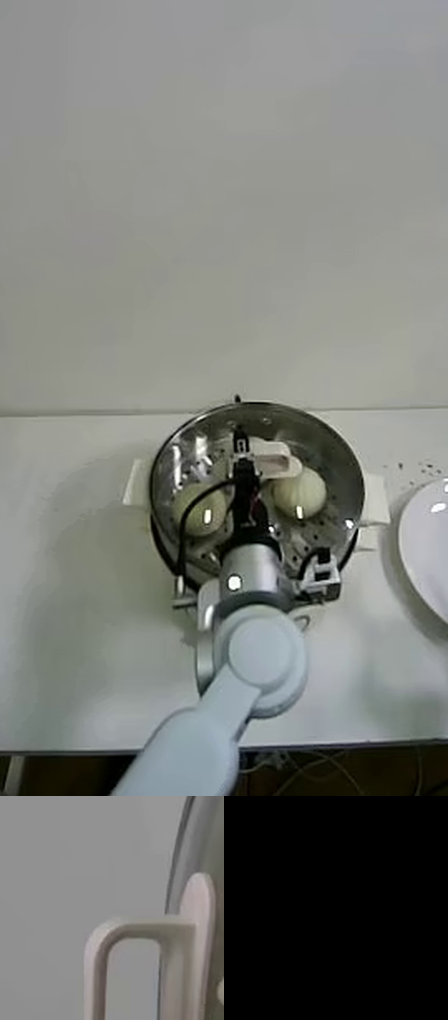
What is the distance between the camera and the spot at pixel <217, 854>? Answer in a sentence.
The depth is 0.304 meters.

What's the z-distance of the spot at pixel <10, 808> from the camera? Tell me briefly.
Depth: 0.506 meters.

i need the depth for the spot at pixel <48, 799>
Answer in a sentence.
The depth is 0.510 meters.

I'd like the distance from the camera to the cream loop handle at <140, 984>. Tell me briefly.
Approximately 0.536 meters.

